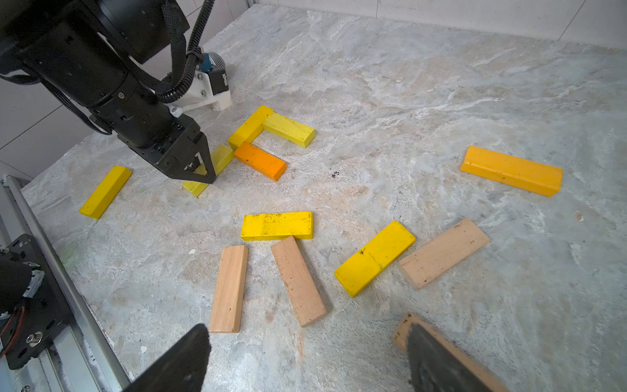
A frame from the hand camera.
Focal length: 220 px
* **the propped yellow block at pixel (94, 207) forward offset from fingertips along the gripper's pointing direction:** 25.0cm
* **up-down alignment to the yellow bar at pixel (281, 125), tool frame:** up: 3.8cm
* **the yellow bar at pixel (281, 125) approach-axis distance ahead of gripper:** 31.6cm
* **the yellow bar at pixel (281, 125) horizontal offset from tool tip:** left: 3.9cm
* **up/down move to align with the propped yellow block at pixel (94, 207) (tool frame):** down: 6.9cm
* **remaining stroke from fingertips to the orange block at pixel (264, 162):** 26.1cm
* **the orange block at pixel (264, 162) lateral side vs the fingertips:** left
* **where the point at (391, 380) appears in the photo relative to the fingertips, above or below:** below
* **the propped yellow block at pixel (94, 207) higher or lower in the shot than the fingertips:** higher
